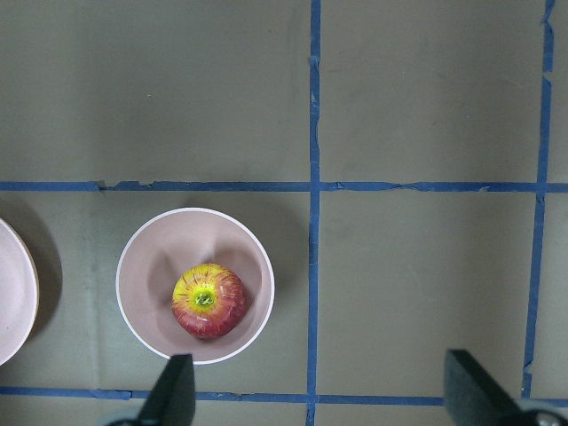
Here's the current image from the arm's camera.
The off-center distance of the apple located at (208,301) from the gripper centerline is 8.6 cm to the left.
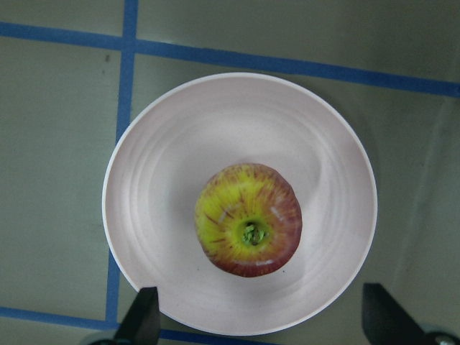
The off-center distance of the apple located at (249,220) from the gripper centerline is 0.2 cm to the left.
